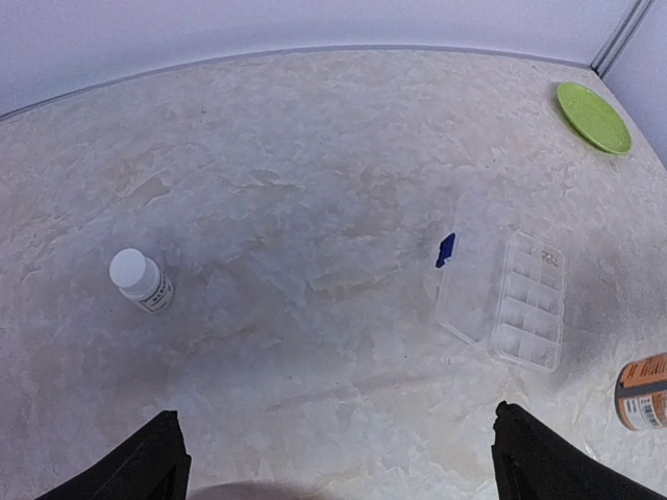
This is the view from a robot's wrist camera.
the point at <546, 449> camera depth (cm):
6.5
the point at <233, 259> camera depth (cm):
29.8
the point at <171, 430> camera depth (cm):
8.7
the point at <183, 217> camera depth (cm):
31.0
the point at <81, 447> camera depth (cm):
21.2
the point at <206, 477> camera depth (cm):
22.0
